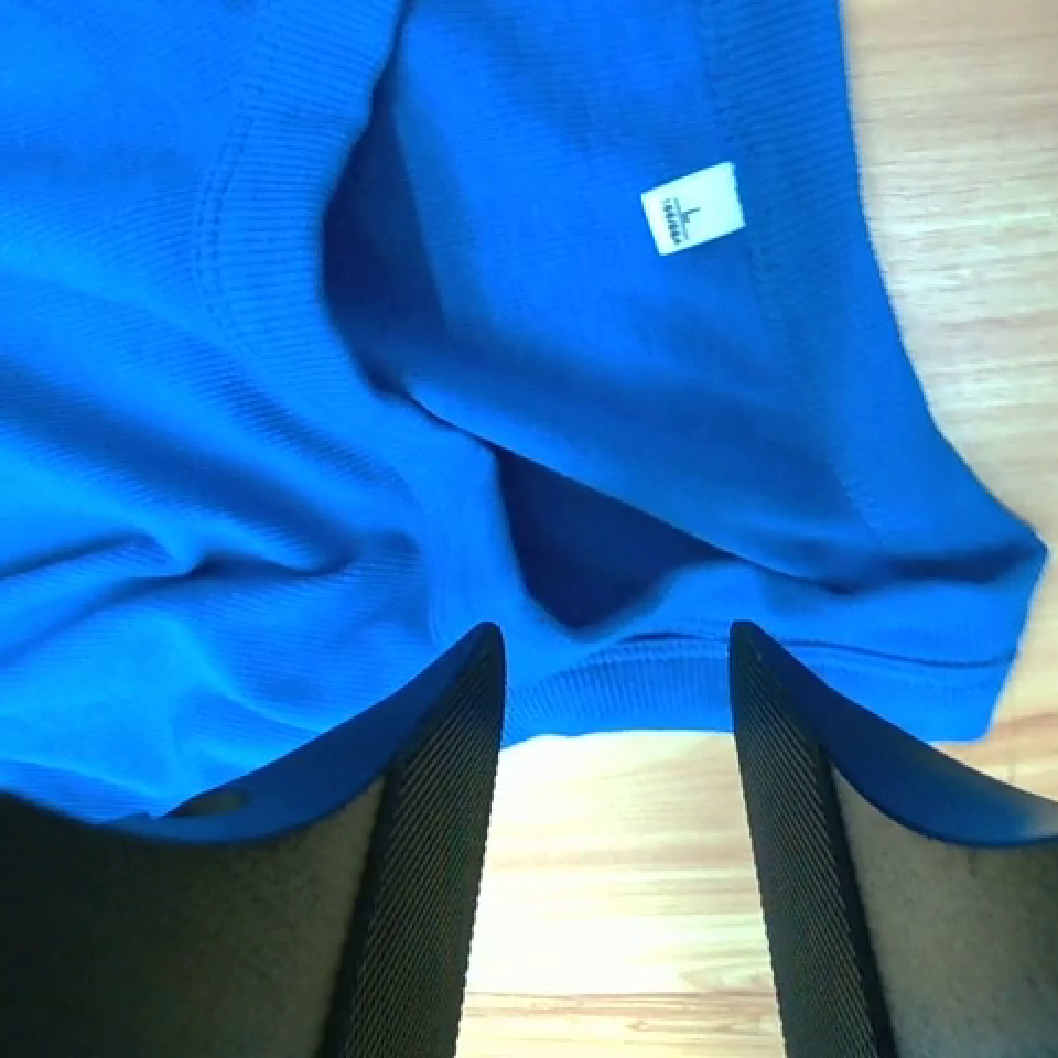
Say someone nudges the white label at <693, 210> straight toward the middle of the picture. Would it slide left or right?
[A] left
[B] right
[A] left

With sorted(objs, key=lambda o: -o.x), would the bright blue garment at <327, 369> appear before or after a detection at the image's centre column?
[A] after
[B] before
[A] after

